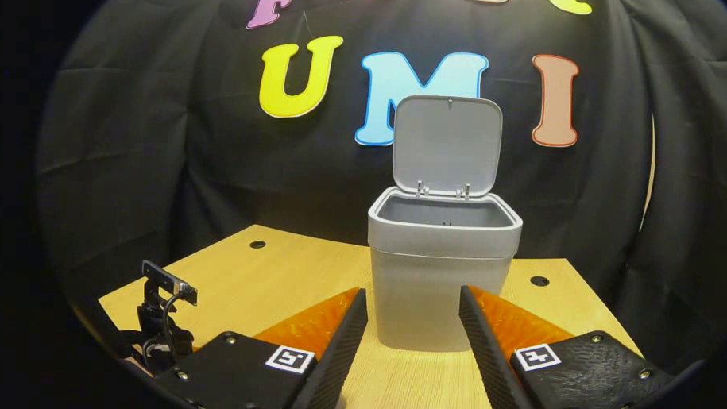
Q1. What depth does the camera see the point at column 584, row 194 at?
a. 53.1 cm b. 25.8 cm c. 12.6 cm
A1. a. 53.1 cm

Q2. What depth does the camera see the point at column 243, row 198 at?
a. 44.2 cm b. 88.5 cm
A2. b. 88.5 cm

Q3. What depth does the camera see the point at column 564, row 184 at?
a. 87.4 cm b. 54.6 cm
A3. b. 54.6 cm

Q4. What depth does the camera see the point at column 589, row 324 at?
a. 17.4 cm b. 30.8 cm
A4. b. 30.8 cm

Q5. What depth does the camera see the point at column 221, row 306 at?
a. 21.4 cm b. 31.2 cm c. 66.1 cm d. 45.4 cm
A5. d. 45.4 cm

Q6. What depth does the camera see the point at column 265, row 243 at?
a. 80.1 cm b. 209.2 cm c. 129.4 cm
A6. a. 80.1 cm

